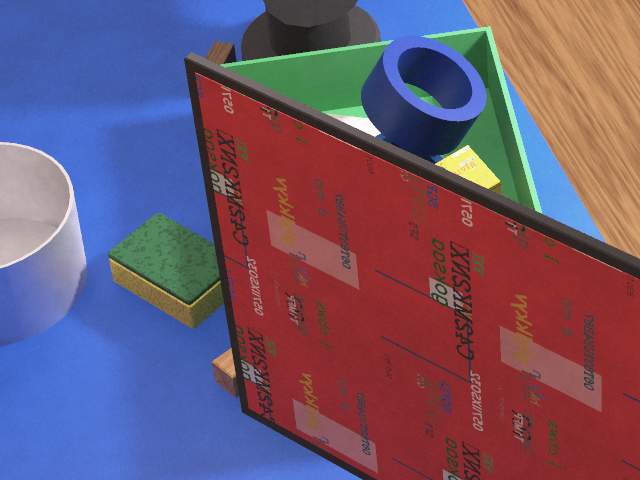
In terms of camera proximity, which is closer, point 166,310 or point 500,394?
point 500,394

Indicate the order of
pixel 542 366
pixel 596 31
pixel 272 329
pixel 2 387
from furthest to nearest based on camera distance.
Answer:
1. pixel 596 31
2. pixel 2 387
3. pixel 272 329
4. pixel 542 366

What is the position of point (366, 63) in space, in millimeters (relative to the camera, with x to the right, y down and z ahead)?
(44, -169, 2131)

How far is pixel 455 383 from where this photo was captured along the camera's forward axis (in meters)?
1.52

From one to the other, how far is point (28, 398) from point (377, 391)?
45.0 cm

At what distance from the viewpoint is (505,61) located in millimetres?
3652

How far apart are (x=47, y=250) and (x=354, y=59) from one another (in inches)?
14.80

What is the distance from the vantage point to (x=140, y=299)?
200.7 cm

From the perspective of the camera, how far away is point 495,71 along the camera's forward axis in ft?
6.86

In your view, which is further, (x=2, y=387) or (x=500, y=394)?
(x=2, y=387)

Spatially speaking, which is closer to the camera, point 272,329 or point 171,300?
point 272,329

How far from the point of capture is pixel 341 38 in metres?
2.17

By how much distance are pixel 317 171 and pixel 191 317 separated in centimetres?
51.6

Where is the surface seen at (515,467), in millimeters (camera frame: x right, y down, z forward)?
(135, 157, 1536)

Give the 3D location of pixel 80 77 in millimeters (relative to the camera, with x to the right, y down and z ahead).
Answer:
(-241, -163, 2239)

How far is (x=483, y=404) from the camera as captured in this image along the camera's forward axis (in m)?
1.51

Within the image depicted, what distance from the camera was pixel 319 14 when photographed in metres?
2.11

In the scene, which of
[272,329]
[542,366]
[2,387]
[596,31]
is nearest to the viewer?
[542,366]

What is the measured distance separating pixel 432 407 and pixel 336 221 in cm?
16.0

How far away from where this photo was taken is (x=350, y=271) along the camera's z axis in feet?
4.99

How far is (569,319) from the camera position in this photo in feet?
4.57

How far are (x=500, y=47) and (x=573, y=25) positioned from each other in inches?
5.18

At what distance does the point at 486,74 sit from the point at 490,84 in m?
0.01
